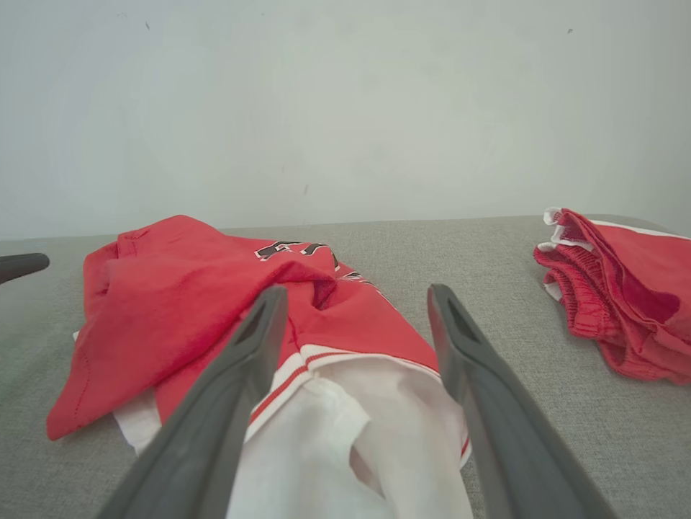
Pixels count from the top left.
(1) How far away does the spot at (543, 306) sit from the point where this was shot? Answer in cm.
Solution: About 25 cm from the camera.
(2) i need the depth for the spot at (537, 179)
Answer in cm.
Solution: About 54 cm from the camera.
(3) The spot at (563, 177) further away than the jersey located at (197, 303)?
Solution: Yes
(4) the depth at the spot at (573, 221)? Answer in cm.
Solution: I'd say 26 cm.
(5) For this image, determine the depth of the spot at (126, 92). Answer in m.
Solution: Maybe 0.56 m.
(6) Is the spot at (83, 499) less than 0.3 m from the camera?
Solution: Yes
